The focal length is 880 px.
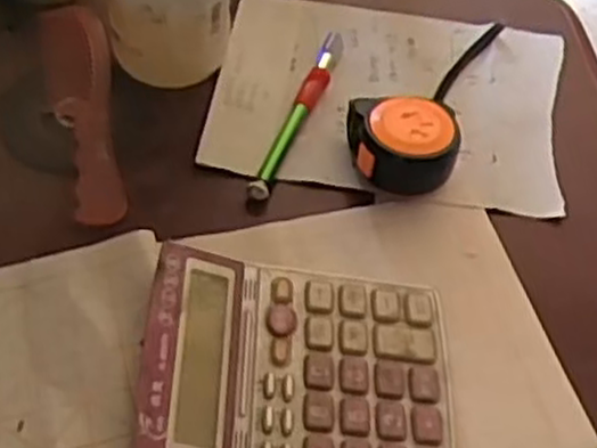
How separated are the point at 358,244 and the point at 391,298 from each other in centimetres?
5.3

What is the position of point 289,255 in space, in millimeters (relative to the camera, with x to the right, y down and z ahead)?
(-6, 20, 562)

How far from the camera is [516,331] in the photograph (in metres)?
0.545

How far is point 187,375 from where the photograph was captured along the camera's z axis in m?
0.465

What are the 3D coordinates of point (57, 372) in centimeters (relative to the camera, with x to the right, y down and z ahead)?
(-13.6, 8.4, 49.1)

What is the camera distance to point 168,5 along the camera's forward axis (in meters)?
0.560

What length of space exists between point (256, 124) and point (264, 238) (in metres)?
0.095

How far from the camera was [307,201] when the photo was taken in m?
0.587

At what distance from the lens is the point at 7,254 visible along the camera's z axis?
1.752ft

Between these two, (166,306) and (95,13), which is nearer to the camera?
(166,306)

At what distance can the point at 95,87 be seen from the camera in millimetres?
618

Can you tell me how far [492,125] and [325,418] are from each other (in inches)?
10.73

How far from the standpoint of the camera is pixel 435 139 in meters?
0.571

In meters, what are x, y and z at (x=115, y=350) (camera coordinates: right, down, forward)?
(-0.105, 0.073, 0.502)

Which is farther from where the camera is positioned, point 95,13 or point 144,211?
point 95,13

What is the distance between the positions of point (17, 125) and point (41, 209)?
0.077 meters

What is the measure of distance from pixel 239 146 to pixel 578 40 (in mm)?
294

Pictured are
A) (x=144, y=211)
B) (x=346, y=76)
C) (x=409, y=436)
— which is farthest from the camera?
(x=346, y=76)

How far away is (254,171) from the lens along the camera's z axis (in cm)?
59.2

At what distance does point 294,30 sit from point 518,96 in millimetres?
177

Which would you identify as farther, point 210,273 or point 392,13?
point 392,13

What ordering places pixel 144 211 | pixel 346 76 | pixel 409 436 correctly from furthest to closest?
pixel 346 76
pixel 144 211
pixel 409 436

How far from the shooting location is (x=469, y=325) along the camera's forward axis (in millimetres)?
542
